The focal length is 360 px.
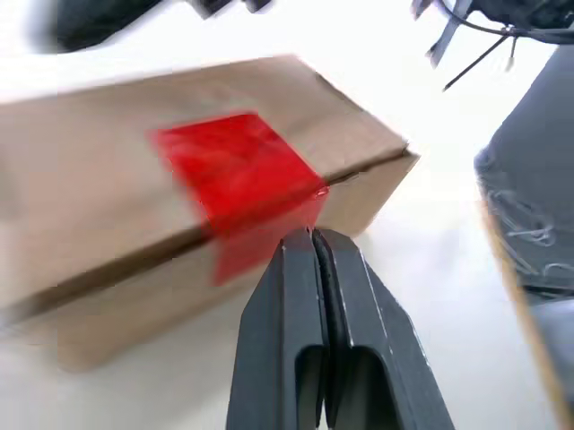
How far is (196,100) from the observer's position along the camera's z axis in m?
0.130

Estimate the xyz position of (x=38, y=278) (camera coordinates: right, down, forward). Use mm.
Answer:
(-55, 14, 77)

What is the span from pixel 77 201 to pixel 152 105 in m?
0.048

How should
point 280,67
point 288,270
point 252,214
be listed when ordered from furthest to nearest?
point 280,67 → point 252,214 → point 288,270

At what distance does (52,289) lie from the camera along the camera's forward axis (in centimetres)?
7.6

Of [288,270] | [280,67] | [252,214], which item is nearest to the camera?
[288,270]

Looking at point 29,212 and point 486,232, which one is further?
point 486,232

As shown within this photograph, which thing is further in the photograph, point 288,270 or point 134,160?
point 134,160

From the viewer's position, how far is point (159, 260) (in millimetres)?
88

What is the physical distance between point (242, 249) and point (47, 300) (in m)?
0.051

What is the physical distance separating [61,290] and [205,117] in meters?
0.072

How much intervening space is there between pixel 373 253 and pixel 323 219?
47 millimetres

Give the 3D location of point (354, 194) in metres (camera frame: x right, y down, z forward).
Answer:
(0.025, -0.008, 0.131)

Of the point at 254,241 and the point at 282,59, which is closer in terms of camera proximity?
the point at 254,241

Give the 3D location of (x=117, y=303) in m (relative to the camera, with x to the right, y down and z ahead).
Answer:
(-0.044, 0.023, 0.091)

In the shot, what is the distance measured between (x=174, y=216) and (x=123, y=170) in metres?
0.025

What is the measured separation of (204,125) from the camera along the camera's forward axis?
0.120m

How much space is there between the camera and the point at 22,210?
3.53 inches

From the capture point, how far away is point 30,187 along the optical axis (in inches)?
3.74

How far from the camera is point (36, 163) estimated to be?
0.101 m

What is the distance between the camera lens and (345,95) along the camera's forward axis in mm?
149

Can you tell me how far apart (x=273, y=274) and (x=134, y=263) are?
0.037 metres

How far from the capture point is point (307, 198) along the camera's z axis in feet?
0.348
